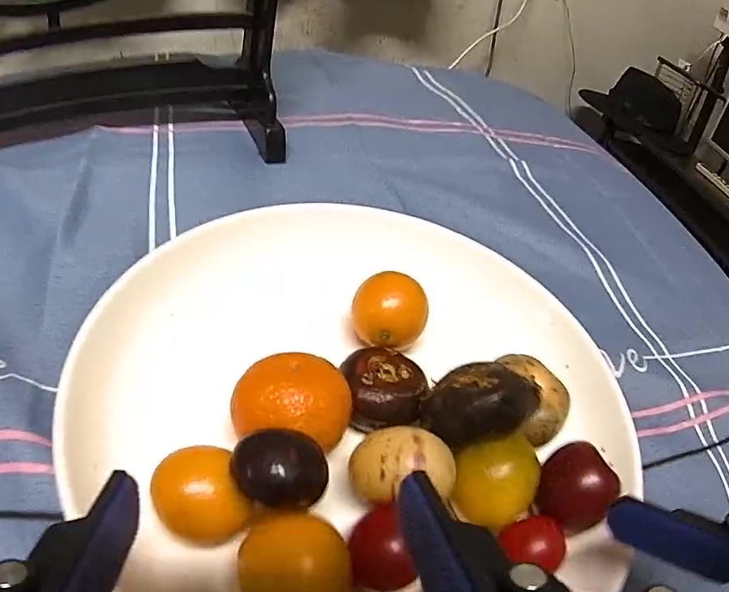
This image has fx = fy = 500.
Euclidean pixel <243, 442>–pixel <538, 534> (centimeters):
11.6
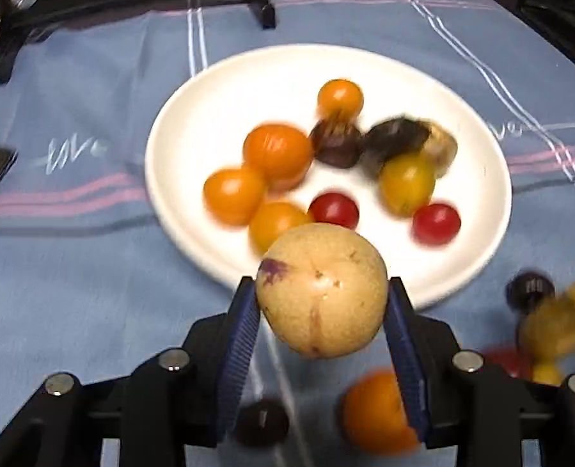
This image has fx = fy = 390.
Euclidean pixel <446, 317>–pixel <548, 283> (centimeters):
7.3
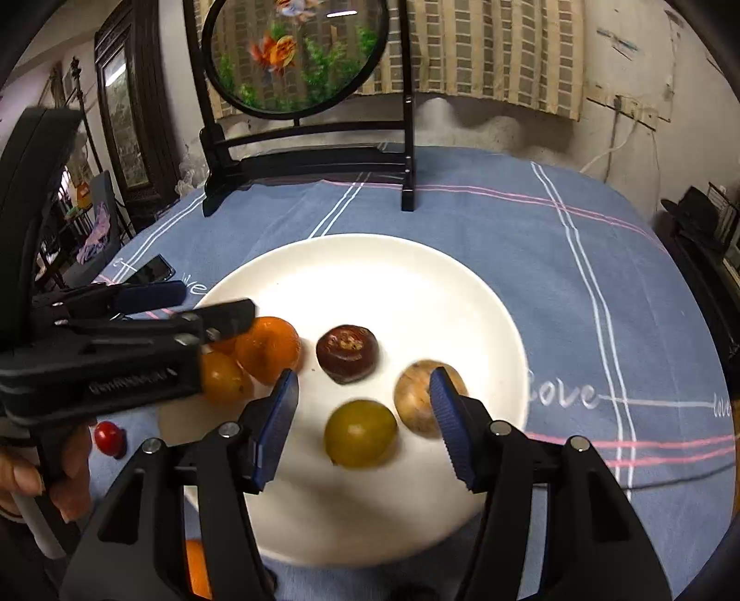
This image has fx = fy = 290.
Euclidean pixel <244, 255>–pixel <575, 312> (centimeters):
34.9
